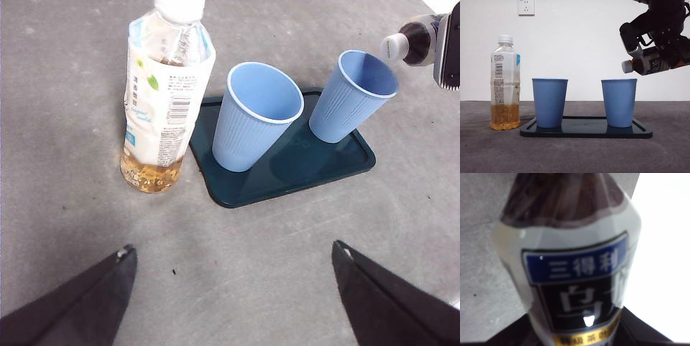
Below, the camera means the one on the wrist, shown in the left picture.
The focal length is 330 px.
Could you tell me the width of the cups at (254, 114)? I need it in cm.
7.3 centimetres
camera to the tray at (317, 169) distance pls
I need it in cm.
43.9 centimetres
how long the cups at (254, 114) is? I need it in cm.
11.8 centimetres
